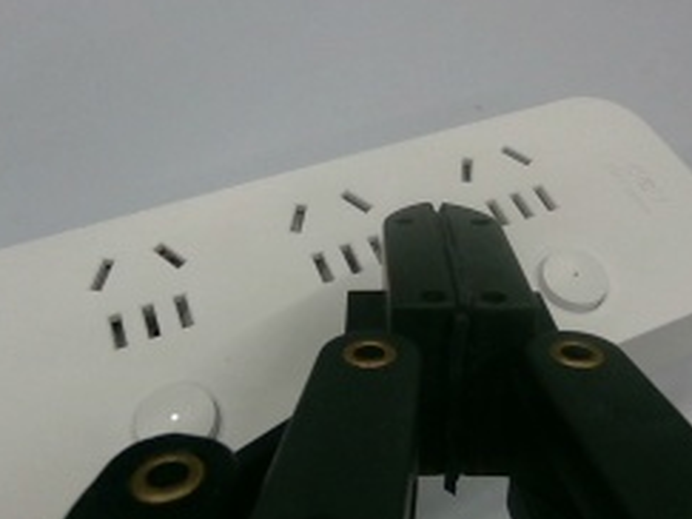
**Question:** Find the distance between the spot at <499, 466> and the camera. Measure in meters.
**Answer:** roughly 0.085 m

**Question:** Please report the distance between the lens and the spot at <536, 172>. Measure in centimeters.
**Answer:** roughly 15.1 cm

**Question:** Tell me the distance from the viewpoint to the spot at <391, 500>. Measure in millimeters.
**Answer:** roughly 55 mm

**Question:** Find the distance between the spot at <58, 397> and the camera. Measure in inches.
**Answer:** roughly 4.5 in

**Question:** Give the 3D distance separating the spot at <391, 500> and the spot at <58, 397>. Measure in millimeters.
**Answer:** roughly 83 mm

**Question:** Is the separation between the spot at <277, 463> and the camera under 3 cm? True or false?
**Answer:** false

